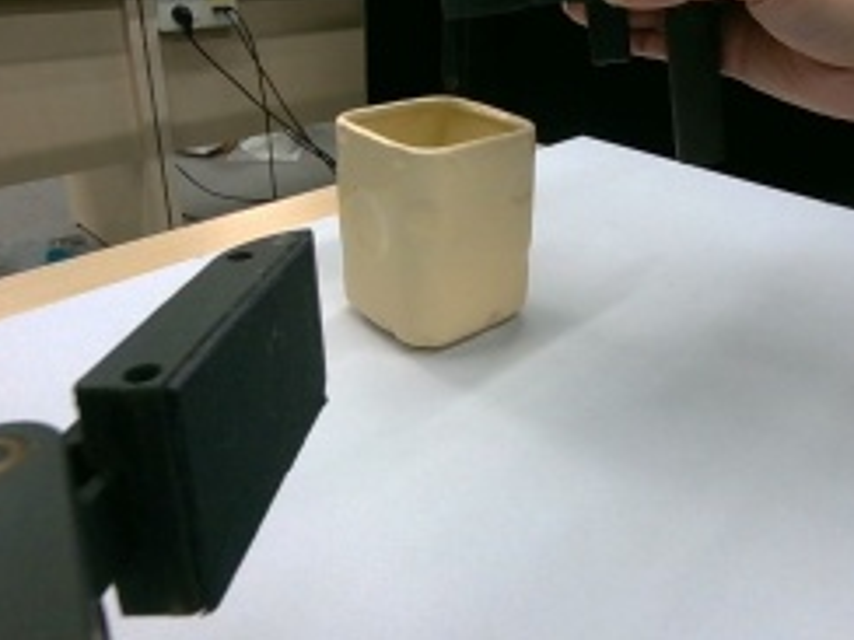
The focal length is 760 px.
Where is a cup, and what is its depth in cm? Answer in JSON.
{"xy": [435, 218], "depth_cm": 35.0}
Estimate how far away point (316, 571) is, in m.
0.26
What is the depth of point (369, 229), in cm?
37.1
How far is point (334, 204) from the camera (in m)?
0.62
